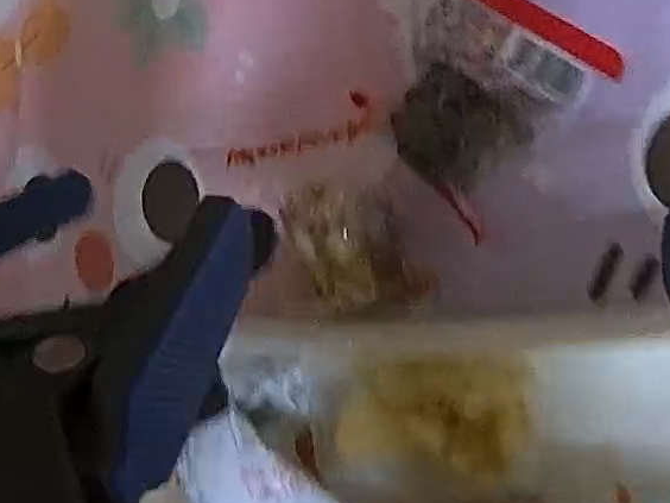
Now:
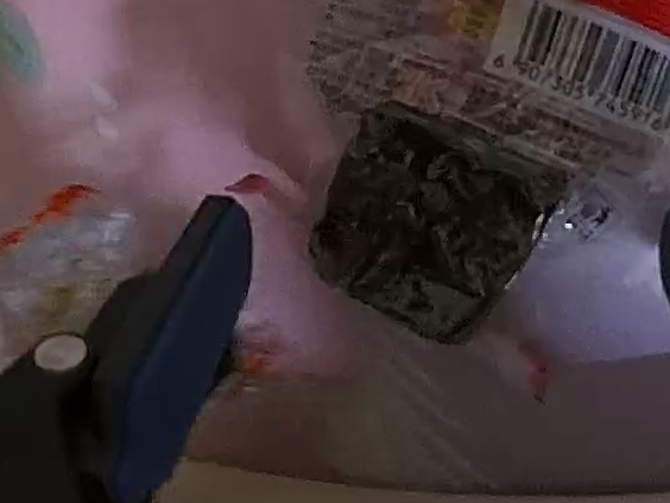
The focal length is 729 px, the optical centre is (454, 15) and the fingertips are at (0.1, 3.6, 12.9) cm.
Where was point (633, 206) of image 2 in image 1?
[547, 137]
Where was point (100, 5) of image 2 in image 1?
[262, 9]
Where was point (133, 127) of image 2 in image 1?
[266, 79]
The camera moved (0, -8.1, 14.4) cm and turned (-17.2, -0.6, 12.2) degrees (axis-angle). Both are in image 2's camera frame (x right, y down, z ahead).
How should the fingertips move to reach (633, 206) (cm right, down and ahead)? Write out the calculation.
Match in image 1: (547, 137)
Lens distortion: small
Corrected for the turn = (547, 137) rotated by (17.2, 0.6, -12.2) degrees = (555, -105)
Shift in y = -105 - 206 = -311 px
Pixels from centre = -105 - 15 = -120 px
Depth = (focal length * move down - pixels from centre * move ahead) / shift = (729 * (-8.1) - (-120) * 14.4) / (-311) = (-5904.9 - (-1728)) / (-311) = -4176.9 / (-311) = 13.4 cm
Right of the camera ≈ 3.4 cm
Down from the camera ≈ 3.7 cm
Offset = (right, down, depth) - fingertips = (3.4, 3.7, 13.4) - (0.1, 3.6, 12.9) = (3.3, 0.1, 0.5) cm
Would closing now pinch that exact spot? maybe
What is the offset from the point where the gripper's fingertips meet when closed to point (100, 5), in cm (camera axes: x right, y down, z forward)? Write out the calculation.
Match in image 1: (262, 9)
Lens distortion: significant, but it mostly cancels in the depth
Corrected for the turn = (262, 9) rotated by (17.2, 0.6, -12.2) degrees = (242, -172)
Shift in y = -172 - 5 = -177 px
Pixels from centre = -172 - 15 = -187 px
Depth = (focal length * move down - pixels from centre * move ahead) / shift = (729 * (-8.1) - (-187) * 14.4) / (-177) = (-5904.9 - (-2692.8)) / (-177) = -3212.1 / (-177) = 18.1 cm
Right of the camera ≈ -9.6 cm
Down from the camera ≈ -0.3 cm
Offset = (right, down, depth) - fingertips = (-9.6, -0.3, 18.1) - (0.1, 3.6, 12.9) = (-9.7, -3.9, 5.2) cm
Would closing now pinch that exact spot? no
